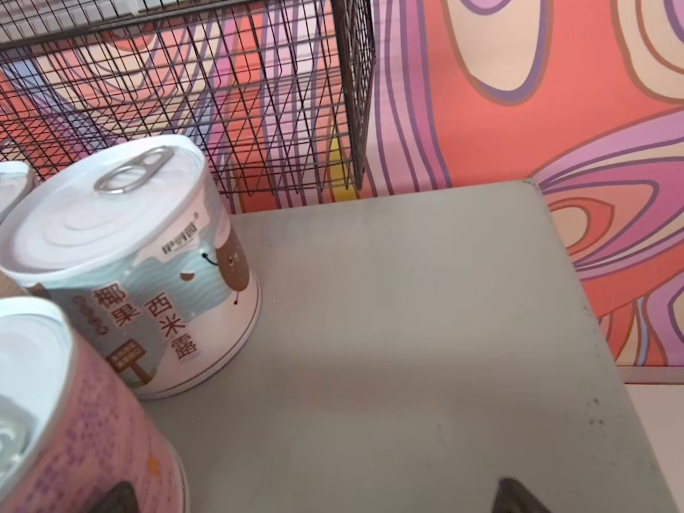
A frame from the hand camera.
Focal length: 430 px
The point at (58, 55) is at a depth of 0.382 meters.
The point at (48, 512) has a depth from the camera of 0.074 meters.
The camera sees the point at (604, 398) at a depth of 0.128 meters.
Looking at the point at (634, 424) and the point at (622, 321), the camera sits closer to the point at (634, 424).
